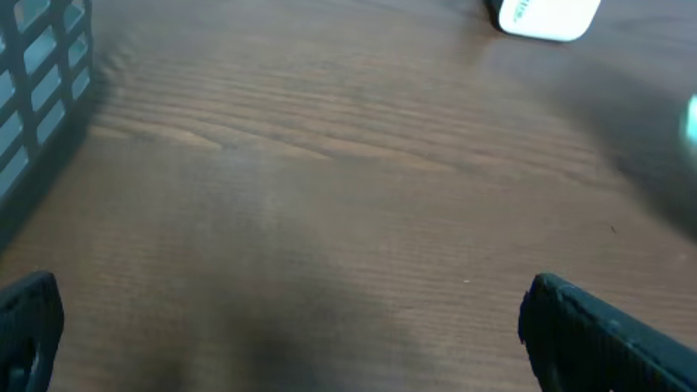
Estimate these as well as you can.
Along the approach direction, how far is the basket at 6,52 past the fingertips?
117 mm from the fingertips.
need to line up on the basket at 6,52, how much each way
114 mm to the left and 15 mm up in the gripper's frame.
